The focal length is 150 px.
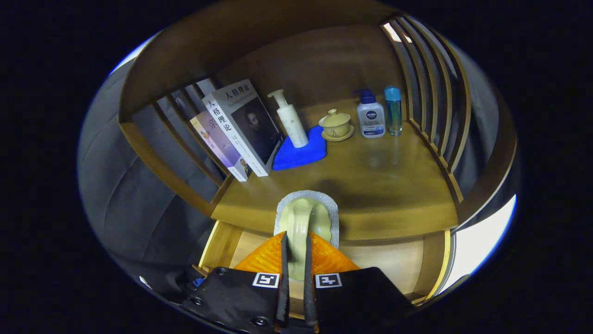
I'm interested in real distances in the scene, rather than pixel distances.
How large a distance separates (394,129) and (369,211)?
244 mm

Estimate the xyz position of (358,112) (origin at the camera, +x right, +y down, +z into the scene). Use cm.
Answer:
(13.2, -15.7, 30.3)

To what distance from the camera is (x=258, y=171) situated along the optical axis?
0.371m

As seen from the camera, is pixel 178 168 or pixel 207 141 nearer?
pixel 207 141

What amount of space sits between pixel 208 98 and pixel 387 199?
39.4cm

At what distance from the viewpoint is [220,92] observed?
24.2 centimetres

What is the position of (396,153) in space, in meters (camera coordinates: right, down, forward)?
(0.207, -0.049, 0.279)

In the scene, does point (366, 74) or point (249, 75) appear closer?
point (366, 74)

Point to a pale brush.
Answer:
(303, 218)

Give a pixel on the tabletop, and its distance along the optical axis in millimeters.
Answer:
(389, 185), 234 millimeters

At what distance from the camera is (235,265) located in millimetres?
336

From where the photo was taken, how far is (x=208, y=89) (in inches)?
13.84

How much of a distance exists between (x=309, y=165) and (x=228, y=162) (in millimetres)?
201

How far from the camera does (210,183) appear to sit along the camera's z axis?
833mm

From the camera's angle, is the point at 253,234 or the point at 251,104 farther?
the point at 253,234

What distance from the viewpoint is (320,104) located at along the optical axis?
1.266 feet

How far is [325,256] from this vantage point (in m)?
0.088

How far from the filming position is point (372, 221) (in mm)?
202

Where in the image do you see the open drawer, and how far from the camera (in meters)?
(394,264), 0.211 meters

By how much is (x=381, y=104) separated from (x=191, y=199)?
567 mm
